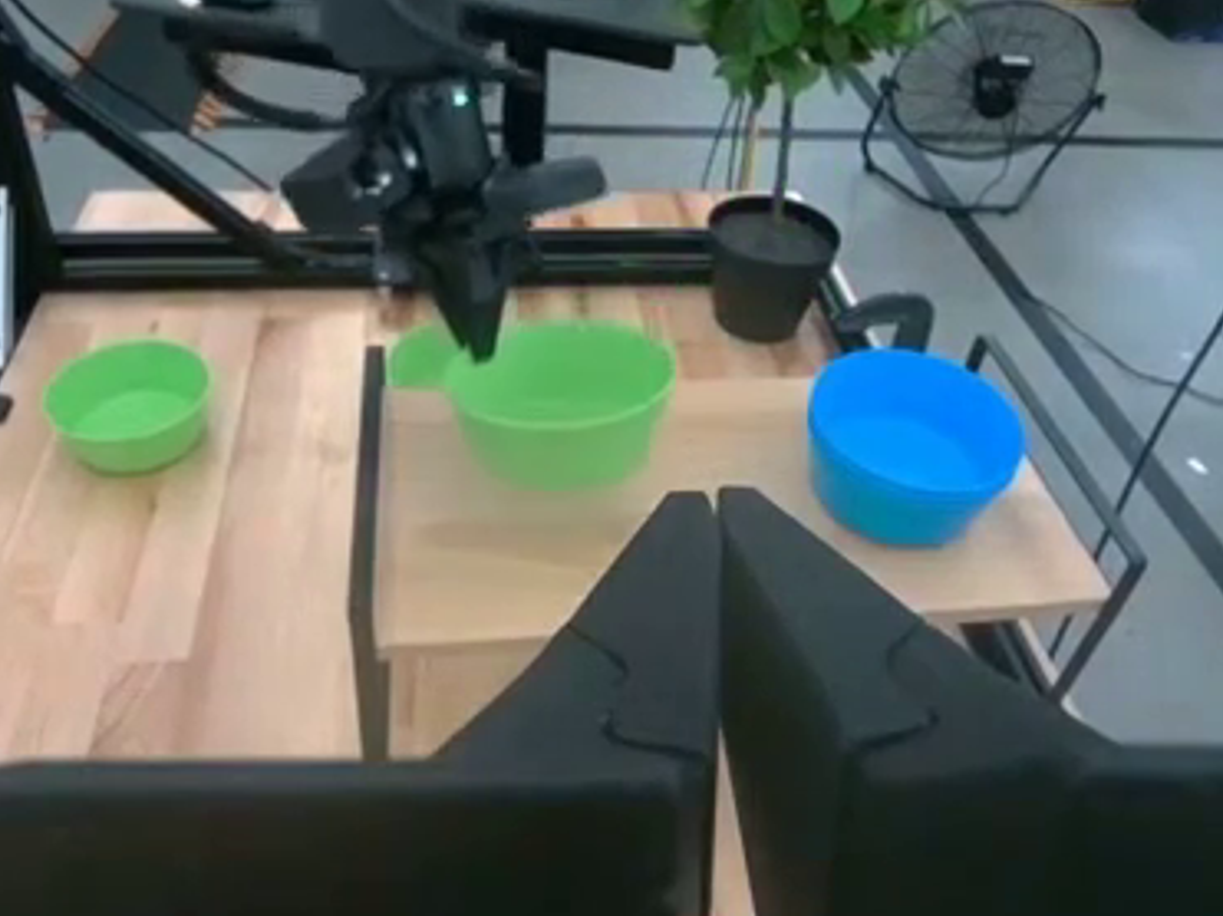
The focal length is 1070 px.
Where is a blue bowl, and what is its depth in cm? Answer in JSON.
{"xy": [911, 423], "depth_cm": 63.1}
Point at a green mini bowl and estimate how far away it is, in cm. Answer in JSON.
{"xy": [130, 397], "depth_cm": 82.8}
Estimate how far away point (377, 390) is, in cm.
61.1
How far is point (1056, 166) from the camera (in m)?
3.153
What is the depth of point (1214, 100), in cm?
365.5
